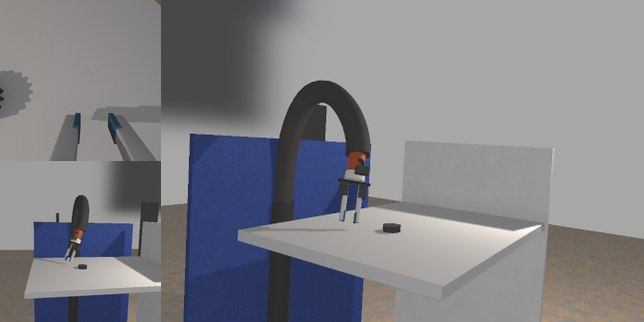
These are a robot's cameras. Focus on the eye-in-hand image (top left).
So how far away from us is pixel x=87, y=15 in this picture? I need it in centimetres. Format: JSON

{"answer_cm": 19.9}

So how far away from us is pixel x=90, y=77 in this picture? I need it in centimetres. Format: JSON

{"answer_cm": 17.0}

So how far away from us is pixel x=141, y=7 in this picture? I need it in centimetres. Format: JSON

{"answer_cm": 21.8}

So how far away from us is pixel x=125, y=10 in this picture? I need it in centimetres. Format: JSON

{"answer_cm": 21.2}

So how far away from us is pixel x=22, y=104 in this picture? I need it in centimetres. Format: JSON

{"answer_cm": 15.0}

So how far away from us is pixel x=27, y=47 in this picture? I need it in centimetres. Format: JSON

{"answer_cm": 17.2}

